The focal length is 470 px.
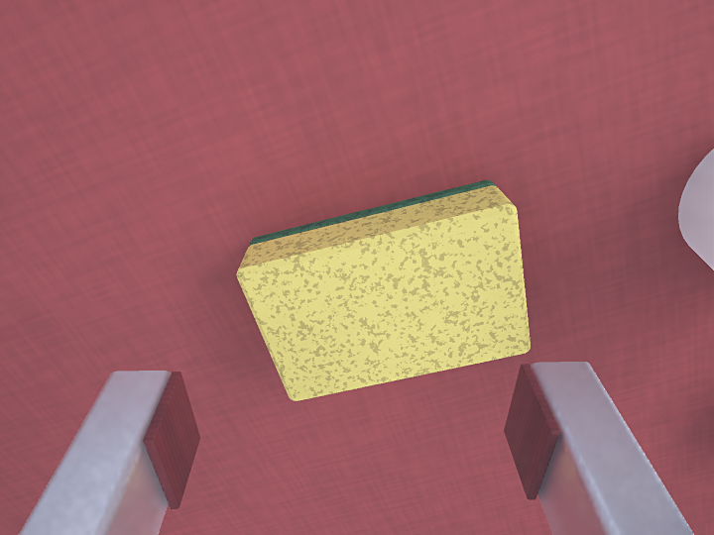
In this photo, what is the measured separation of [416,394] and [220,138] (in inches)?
5.58

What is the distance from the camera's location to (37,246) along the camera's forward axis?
181 mm

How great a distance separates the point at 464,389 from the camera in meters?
0.219

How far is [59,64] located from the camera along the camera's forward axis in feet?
0.496

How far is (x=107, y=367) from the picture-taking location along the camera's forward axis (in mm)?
209

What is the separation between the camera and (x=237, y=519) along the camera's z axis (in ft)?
0.854

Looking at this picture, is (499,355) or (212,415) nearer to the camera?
(499,355)

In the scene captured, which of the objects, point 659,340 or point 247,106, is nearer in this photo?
point 247,106

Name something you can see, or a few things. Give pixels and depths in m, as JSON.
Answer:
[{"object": "sponge", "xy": [391, 291], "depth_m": 0.160}]

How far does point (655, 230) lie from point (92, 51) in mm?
212

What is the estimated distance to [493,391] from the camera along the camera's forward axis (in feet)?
0.722

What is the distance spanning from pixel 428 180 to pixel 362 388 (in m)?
0.103

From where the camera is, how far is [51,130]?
161mm

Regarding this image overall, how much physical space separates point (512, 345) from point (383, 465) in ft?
0.364

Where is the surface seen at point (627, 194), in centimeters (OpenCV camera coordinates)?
(10.2, -2.7, 17.6)

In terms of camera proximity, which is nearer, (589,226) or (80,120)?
(80,120)

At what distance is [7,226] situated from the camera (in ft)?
0.579

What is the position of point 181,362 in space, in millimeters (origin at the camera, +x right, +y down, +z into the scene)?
(-78, 42, 208)
